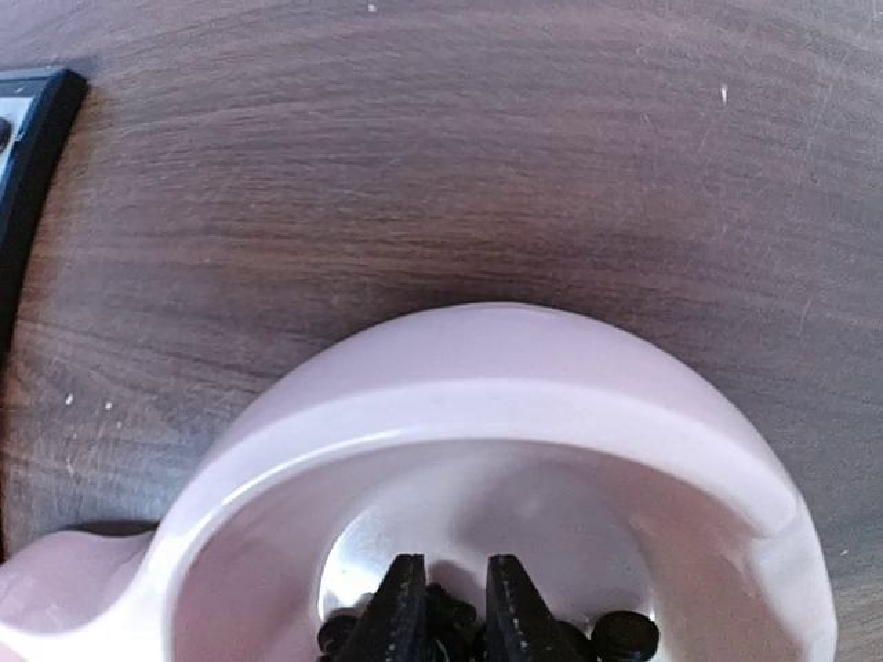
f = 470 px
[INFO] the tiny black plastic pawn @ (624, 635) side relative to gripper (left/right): right
